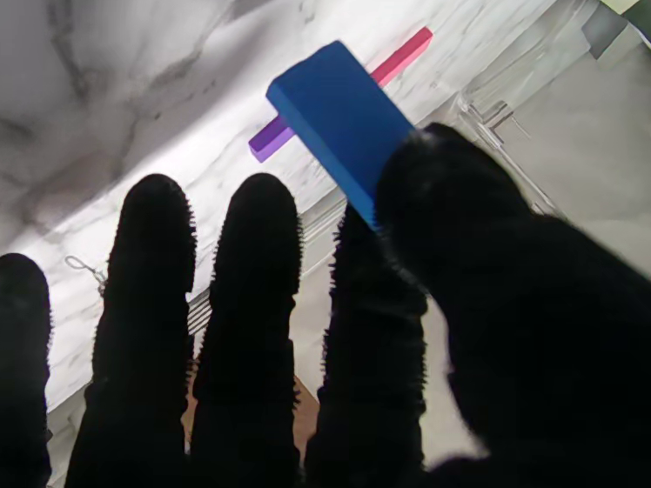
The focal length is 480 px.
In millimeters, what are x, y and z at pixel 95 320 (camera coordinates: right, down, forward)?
(-137, 47, 265)

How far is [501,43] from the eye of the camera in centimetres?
70.5

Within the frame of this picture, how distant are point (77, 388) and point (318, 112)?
51.6 cm

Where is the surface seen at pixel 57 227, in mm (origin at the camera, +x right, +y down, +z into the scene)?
(-75, -4, 122)

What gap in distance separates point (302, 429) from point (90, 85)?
2.067ft

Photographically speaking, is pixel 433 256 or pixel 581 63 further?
pixel 581 63

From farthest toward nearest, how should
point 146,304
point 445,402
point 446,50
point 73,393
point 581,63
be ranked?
point 581,63, point 445,402, point 73,393, point 446,50, point 146,304

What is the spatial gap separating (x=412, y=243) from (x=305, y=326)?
24.72 inches

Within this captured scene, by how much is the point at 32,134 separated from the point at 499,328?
83 millimetres

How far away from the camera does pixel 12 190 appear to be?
0.296 feet

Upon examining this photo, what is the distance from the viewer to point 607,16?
3.312 feet

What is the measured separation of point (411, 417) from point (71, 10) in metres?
0.110

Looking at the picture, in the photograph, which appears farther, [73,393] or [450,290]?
[73,393]

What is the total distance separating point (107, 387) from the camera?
0.086 metres

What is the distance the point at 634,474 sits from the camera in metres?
0.052

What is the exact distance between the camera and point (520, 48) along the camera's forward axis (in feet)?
3.097

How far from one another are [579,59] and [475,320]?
108.2 cm

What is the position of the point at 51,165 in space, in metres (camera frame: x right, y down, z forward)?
(-0.060, -0.017, 0.094)

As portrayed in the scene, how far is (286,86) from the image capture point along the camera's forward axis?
100 mm

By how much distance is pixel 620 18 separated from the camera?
101.8 centimetres

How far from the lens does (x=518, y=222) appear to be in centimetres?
7.0

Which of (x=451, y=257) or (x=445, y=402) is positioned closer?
(x=451, y=257)

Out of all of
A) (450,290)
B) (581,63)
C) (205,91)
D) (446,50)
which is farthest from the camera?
(581,63)
